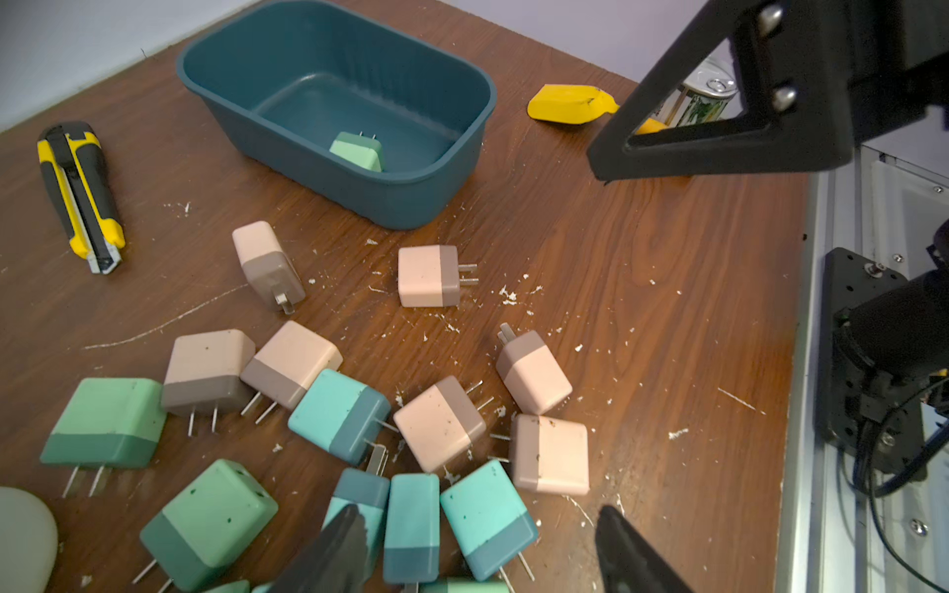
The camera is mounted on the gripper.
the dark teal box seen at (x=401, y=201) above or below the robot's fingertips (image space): Above
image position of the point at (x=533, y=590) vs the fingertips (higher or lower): Lower
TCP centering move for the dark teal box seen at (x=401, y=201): Left: 56 mm / up: 50 mm
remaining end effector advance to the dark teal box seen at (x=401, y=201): 205 mm
